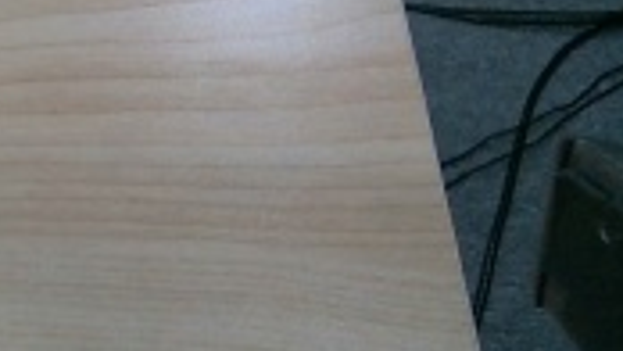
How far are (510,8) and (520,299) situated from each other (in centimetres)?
45.3

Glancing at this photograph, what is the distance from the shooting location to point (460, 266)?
14.1cm

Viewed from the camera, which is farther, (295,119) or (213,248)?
(295,119)

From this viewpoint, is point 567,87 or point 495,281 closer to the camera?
point 495,281

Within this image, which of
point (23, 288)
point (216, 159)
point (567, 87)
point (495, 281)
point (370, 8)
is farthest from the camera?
point (567, 87)

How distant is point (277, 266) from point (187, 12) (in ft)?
0.229

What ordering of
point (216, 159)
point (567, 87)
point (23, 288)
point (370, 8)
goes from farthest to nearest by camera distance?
1. point (567, 87)
2. point (370, 8)
3. point (216, 159)
4. point (23, 288)

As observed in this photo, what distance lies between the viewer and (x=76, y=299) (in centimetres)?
12.7

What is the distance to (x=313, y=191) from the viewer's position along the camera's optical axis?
0.148 metres

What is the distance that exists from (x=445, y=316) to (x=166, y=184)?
53 mm

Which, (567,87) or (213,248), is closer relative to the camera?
(213,248)

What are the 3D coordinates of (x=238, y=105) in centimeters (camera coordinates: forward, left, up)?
(15.9, 1.5, 1.4)

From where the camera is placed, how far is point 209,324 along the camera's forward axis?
128mm

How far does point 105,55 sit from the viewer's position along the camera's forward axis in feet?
0.537

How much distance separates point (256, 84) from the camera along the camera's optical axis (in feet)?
0.538

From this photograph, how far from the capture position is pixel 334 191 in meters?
0.148

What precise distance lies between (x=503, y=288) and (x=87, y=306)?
0.775 m

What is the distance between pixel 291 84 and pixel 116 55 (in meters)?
0.038

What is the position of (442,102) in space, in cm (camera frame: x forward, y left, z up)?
(101.2, -15.6, 9.3)

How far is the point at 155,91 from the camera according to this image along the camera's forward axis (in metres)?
0.159

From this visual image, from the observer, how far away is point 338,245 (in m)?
0.141

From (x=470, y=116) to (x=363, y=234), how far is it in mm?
883

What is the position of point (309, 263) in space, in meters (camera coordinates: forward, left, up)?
(0.138, 0.001, -0.015)
